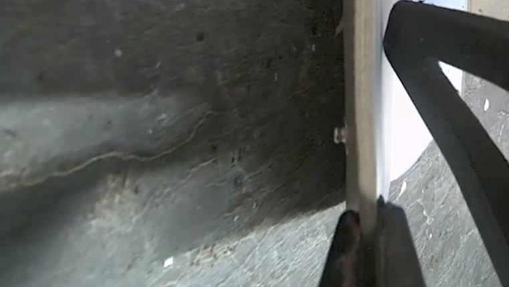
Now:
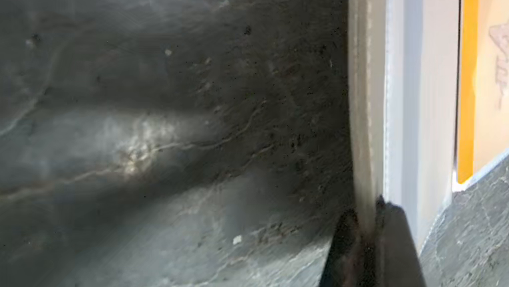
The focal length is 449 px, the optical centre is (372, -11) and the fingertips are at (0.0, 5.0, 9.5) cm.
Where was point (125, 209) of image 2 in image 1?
[53, 226]
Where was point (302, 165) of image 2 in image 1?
[241, 181]
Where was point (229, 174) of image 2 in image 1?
[167, 188]
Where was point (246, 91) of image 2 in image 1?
[193, 100]
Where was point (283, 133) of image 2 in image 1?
[225, 146]
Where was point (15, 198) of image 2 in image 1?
out of view
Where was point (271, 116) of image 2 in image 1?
[215, 127]
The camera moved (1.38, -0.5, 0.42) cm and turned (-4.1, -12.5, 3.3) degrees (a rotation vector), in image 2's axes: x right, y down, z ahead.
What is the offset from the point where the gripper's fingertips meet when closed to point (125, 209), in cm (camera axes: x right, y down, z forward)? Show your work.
In image 1: (53, 226)
Lens distortion: small
Corrected for the turn = (53, 226) rotated by (4.1, 12.5, -3.3) degrees = (201, 176)
Disparity in x = 201 - 125 = 76 px
Pixels from centre = 201 - 372 = -171 px
Depth = (focal length * move right - pixels from centre * move ahead) / disparity = (449 * 1.38 - (-171) * 0.42) / 76 = (619.62 - (-71.82)) / 76 = 691.44 / 76 = 9.1 cm
Right of the camera: about -5.0 cm
Down from the camera: about 4.2 cm
From the fingertips = (right, down, depth) - fingertips = (-5.0, 4.2, 9.1) - (0.0, 5.0, 9.5) = (-5.0, -0.8, -0.4) cm
Would closing now pinch that exact spot? no
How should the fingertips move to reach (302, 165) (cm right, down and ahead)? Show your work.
In image 1: (241, 181)
Lens distortion: small
Corrected for the turn = (241, 181) rotated by (4.1, 12.5, -3.3) degrees = (354, 142)
Disparity in x = 354 - 302 = 52 px
Pixels from centre = 354 - 372 = -18 px
Depth = (focal length * move right - pixels from centre * move ahead) / disparity = (449 * 1.38 - (-18) * 0.42) / 52 = (619.62 - (-7.56)) / 52 = 627.18 / 52 = 12.1 cm
Right of the camera: about -1.9 cm
Down from the camera: about 4.5 cm
From the fingertips = (right, down, depth) - fingertips = (-1.9, 4.5, 12.1) - (0.0, 5.0, 9.5) = (-1.9, -0.5, 2.6) cm
Would closing now pinch that exact spot? no
